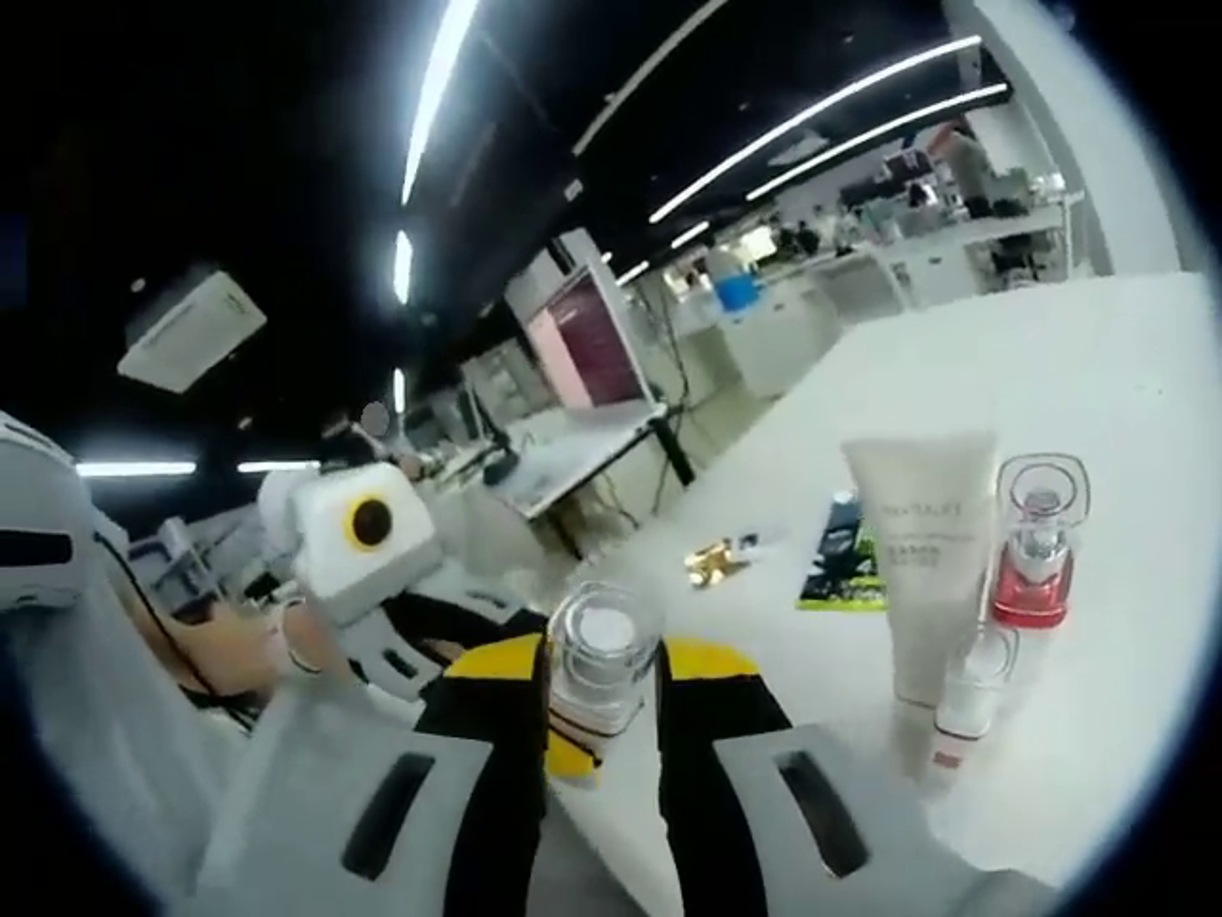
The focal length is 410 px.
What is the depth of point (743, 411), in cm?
302.5
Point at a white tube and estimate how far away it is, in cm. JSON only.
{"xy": [927, 488], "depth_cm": 10.6}
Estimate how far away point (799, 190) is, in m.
4.034
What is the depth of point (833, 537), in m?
0.344
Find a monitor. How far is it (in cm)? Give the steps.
Pixel: (587, 362)
Endpoints: (560, 288), (604, 404)
Apparent size = √((604 − 560)² + (404 − 288)²) = 124 px
True size ≈ 21.5 cm
Distance from the camera = focal length × true size / apparent size = 410 × 21.5 / 124 = 71.1 cm
